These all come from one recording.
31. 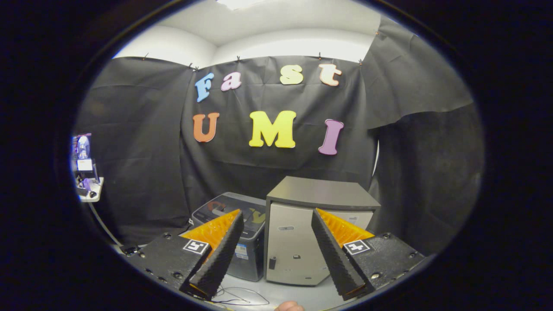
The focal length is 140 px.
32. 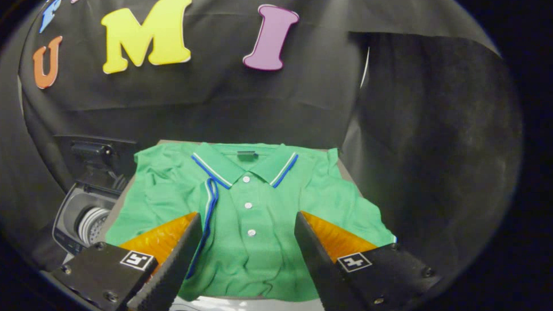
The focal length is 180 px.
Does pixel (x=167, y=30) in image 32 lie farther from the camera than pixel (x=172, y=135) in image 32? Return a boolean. False
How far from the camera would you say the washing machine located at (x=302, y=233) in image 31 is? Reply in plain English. Around 41.1 centimetres.
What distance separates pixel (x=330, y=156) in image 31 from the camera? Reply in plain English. Roughly 97.9 centimetres.
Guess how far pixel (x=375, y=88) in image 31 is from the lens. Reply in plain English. 70.3 centimetres.
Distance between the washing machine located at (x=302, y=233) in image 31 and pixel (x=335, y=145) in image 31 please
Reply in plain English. It's about 75.7 centimetres.
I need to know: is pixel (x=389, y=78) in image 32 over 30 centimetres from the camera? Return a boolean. True
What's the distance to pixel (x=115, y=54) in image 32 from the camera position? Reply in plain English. 35.2 centimetres.
